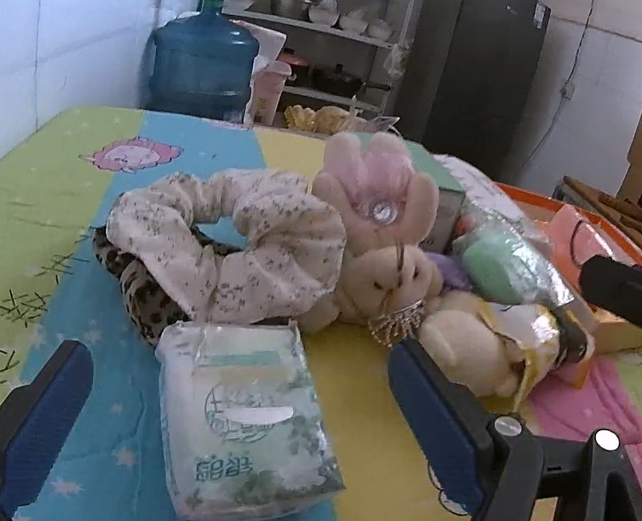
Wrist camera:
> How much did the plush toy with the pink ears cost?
Can't tell from the photo.
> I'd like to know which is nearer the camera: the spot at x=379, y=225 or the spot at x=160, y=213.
Looks like the spot at x=160, y=213.
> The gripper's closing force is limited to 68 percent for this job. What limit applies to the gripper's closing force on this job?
The closing force is limited to 68 percent.
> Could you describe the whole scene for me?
A colorful padded surface holds two scrunchies, a plastic-wrapped packet, plush toys and other items in a cluttered pile. Dark gripper jaws reach in from the edges of the view. Behind them are a large blue water jug, shelves with bowls and pots, and a tall dark cabinet or appliance against a pale wall.
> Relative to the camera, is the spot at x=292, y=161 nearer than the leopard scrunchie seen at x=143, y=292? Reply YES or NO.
NO
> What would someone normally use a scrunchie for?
A scrunchie is normally used to tie back hair, such as in a ponytail or bun.
